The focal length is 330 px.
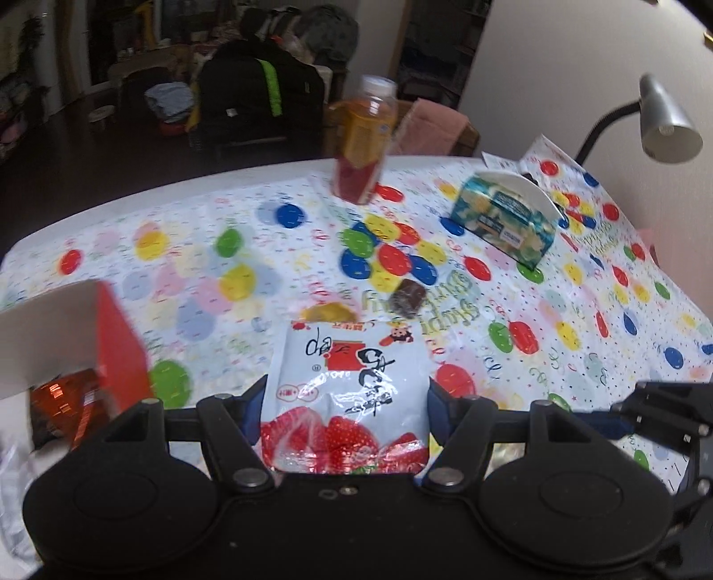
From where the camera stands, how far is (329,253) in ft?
1.305

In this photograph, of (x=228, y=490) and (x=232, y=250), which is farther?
(x=232, y=250)

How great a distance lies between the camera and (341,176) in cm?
44.5

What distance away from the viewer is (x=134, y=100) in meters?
2.212

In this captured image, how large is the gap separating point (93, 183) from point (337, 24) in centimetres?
175.6

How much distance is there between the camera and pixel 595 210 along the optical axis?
1.888ft

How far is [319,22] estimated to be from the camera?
4.648 ft

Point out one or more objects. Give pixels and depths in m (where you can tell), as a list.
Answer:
- orange foil packet (63, 402)
- white snack packet (348, 379): 0.126 m
- desk lamp (664, 121)

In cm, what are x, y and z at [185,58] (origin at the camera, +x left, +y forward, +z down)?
(171.0, 242.6, -254.4)

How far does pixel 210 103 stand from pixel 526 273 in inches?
65.44

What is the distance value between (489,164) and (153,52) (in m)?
3.747

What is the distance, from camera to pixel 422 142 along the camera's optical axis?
819 mm

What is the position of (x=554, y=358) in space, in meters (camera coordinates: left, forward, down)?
(-0.255, 0.355, 0.067)

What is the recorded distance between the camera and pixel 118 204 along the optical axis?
0.398 m

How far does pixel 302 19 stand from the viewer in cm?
150.5

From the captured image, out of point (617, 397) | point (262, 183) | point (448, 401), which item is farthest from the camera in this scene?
point (262, 183)

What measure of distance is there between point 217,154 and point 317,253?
1.700m

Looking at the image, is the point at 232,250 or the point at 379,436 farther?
the point at 232,250
